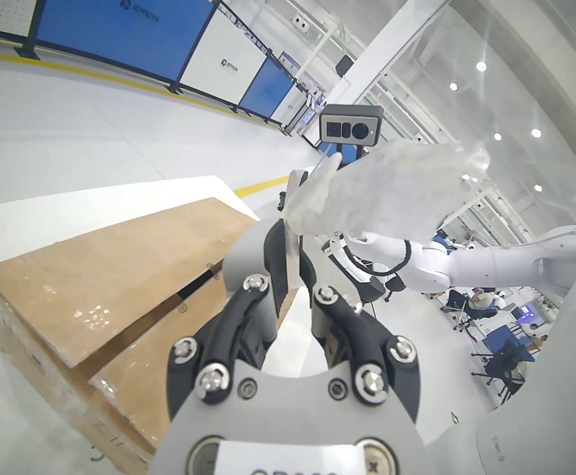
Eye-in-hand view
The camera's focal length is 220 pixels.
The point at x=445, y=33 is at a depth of 355 centimetres.
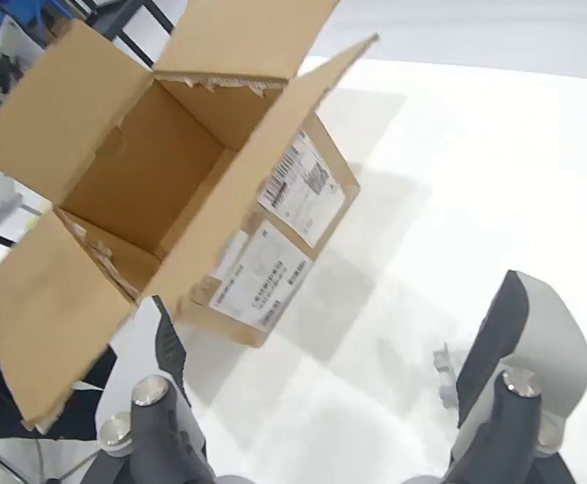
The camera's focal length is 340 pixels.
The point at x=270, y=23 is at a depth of 37 centimetres.
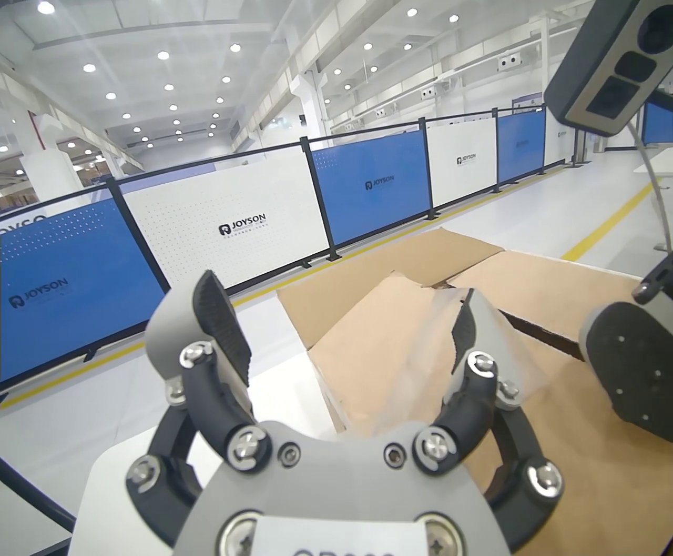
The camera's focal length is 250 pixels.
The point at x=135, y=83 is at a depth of 445 centimetres.
